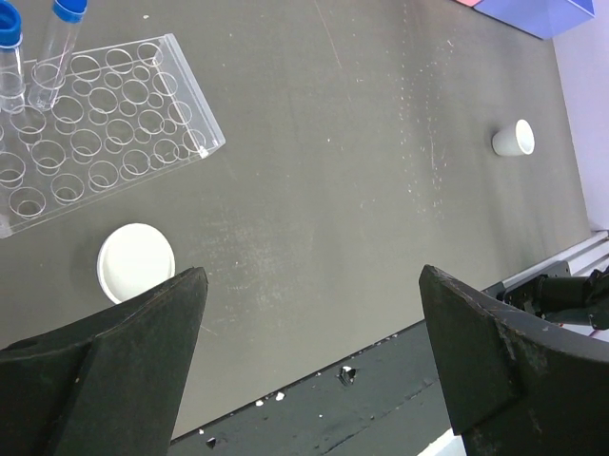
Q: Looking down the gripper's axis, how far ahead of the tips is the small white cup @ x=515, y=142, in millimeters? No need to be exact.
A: 308 mm
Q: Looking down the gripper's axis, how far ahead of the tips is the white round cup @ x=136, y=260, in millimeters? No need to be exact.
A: 47 mm
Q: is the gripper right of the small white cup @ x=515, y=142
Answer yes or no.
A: no
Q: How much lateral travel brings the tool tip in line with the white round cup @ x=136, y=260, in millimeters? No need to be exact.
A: left by 106 mm
